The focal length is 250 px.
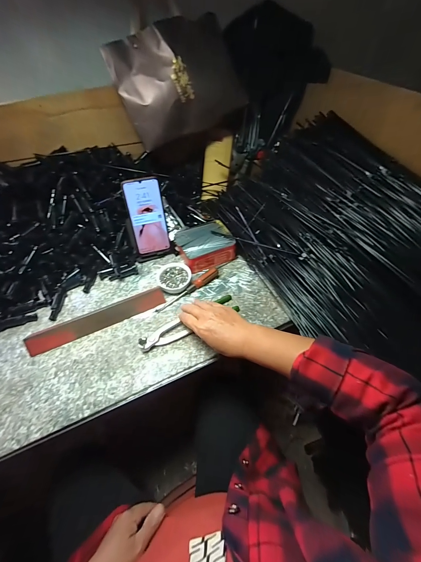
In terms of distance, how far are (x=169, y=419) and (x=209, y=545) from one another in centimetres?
71.8

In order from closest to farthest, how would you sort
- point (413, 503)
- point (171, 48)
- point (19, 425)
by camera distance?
point (413, 503), point (19, 425), point (171, 48)

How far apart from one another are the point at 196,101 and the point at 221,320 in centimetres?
52.9

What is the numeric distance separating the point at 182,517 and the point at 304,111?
0.991m

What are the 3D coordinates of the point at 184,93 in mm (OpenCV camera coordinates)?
(-61, -436, 577)

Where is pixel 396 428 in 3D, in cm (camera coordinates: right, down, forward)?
(18.4, 14.5, 25.7)

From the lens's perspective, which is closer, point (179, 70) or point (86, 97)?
point (179, 70)

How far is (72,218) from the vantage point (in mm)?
606

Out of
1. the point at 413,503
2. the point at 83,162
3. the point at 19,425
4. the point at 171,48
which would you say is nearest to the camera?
the point at 413,503

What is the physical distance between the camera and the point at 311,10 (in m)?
0.760

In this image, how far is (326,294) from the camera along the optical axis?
0.500m

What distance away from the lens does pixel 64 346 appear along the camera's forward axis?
481 millimetres

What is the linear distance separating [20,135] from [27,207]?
177 millimetres

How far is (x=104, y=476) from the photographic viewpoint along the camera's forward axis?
76.0cm

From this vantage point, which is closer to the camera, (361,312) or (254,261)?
(361,312)

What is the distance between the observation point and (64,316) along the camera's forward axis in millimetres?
523

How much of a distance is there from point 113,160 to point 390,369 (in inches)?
28.24

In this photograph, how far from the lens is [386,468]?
24.1cm

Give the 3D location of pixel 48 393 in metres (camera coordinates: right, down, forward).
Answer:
(-0.272, 0.189, 0.431)

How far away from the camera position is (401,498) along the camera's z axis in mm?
216

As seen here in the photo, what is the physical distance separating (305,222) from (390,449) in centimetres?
40.9

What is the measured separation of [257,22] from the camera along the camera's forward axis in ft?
2.143

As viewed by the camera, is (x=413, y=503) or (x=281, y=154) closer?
(x=413, y=503)
